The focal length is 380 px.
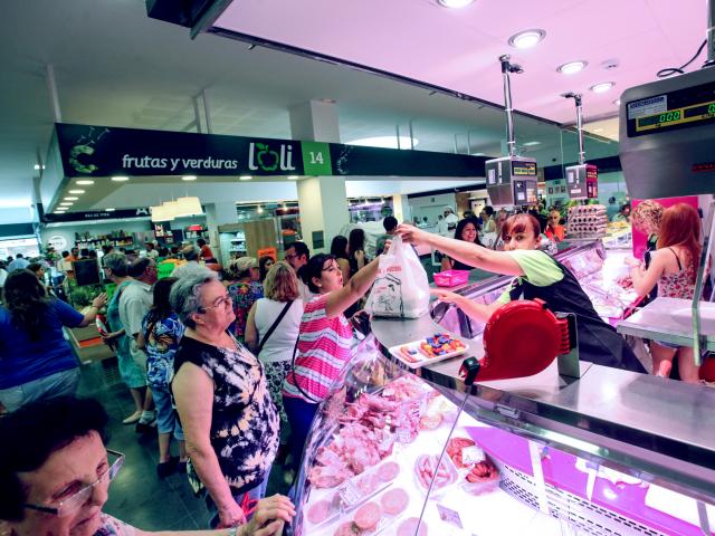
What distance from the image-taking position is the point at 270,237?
9305mm

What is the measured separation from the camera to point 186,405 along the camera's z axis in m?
1.75

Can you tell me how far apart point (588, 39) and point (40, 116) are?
7527 mm

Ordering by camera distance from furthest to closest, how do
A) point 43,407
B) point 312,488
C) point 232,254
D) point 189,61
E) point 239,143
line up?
point 232,254 > point 239,143 > point 189,61 > point 312,488 > point 43,407

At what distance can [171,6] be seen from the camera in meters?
1.83

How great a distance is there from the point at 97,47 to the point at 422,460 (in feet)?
16.6

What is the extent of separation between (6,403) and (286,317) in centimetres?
240

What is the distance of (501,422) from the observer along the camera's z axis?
1.07 m

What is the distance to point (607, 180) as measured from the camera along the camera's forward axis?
56.5 ft

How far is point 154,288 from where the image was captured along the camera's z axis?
121 inches

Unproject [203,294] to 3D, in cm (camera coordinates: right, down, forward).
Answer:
(-77, 13, 191)

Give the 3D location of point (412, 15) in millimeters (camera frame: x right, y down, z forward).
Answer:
(352, -1612, 2432)

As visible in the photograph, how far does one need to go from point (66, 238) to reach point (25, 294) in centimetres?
2294

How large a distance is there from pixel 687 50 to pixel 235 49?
462cm

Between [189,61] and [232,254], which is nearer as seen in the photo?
[189,61]

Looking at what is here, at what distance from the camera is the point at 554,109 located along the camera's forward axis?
5.62 metres

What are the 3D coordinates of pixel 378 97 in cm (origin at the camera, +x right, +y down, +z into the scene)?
(36, -300, 673)

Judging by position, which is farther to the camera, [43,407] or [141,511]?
[141,511]

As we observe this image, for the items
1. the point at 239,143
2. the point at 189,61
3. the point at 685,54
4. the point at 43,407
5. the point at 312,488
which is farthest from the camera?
the point at 239,143

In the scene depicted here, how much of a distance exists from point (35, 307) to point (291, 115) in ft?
16.4

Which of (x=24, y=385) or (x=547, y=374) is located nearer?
(x=547, y=374)

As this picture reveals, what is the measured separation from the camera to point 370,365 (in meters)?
2.07

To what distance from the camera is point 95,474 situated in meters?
1.04
